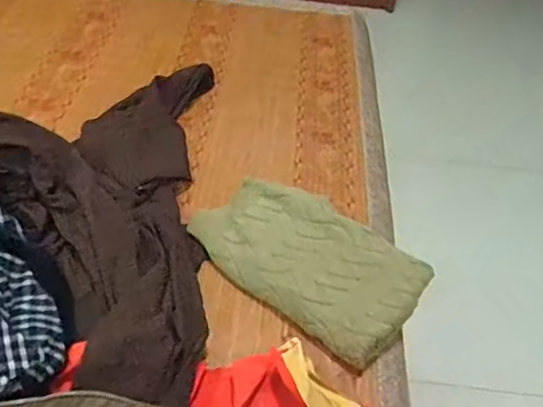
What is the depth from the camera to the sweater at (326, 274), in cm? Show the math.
Edges: (196, 213), (395, 341)
Physical size across the view: about 37.2 cm
Size in the image = sqrt((395 - 196)^2 + (341 - 213)^2) = 237 px
Focal length: about 560 px
Depth = focal length * physical size / size in the image = 560 * 37.2 / 237 = 87.9 cm
